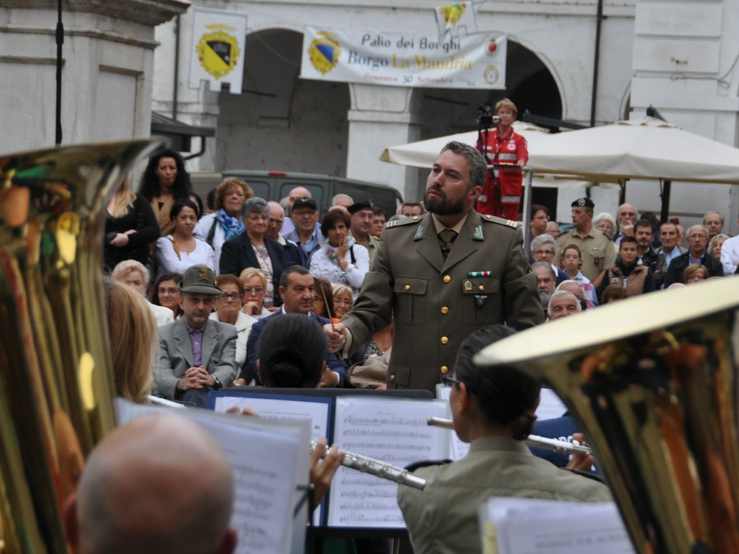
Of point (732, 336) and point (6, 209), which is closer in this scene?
point (732, 336)

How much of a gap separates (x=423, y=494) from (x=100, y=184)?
119cm

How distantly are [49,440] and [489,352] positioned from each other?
784 millimetres

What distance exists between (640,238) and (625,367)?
420 inches

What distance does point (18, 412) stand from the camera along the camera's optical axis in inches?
90.4

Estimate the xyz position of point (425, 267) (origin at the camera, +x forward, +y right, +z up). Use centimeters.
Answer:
(562, 24, 4)

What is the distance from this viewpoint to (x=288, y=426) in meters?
2.45

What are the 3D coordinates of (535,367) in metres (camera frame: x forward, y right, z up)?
(2.04, 0.25, -0.14)

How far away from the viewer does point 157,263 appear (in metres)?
8.62

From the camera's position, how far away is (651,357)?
1.99 metres

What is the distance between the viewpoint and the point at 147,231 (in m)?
8.14

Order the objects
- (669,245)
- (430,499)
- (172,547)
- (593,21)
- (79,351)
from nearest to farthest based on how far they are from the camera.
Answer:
(172,547) < (79,351) < (430,499) < (669,245) < (593,21)

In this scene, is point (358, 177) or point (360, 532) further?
point (358, 177)

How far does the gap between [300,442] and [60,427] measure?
426 millimetres

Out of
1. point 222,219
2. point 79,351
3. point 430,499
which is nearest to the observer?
point 79,351

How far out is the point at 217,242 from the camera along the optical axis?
9893 mm

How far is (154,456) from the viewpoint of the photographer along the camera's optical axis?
5.94 ft

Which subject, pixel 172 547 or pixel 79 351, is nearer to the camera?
pixel 172 547

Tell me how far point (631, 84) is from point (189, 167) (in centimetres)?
887

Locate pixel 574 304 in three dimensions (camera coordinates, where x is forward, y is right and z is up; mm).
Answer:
(7604, 1174, -159)

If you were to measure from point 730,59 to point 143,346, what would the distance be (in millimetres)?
15246

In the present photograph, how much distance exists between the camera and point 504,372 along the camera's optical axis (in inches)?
124

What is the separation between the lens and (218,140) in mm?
25985
